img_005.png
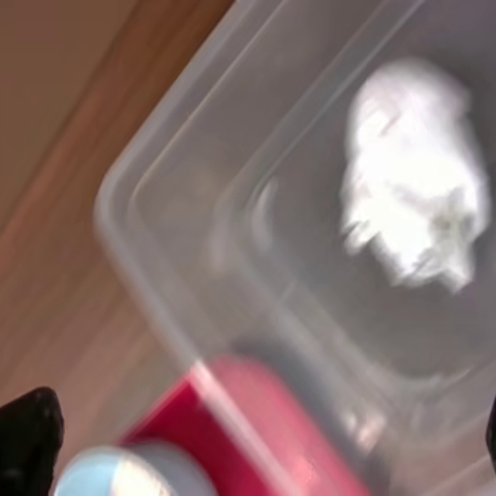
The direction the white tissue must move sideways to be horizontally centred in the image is left.
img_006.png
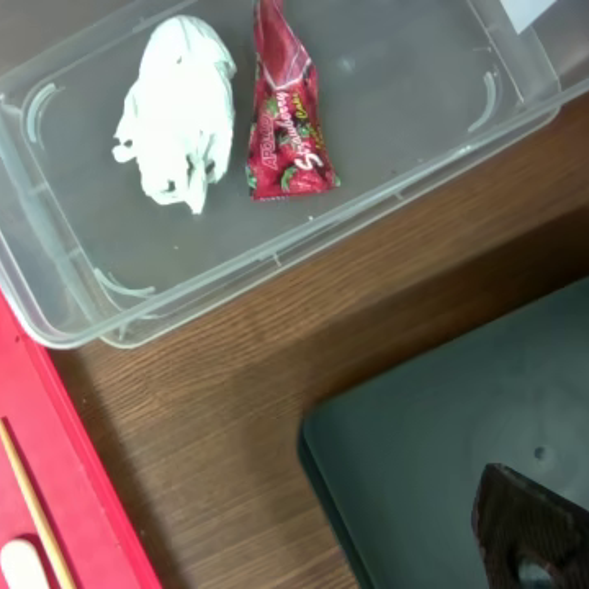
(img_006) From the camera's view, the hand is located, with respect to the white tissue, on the right.
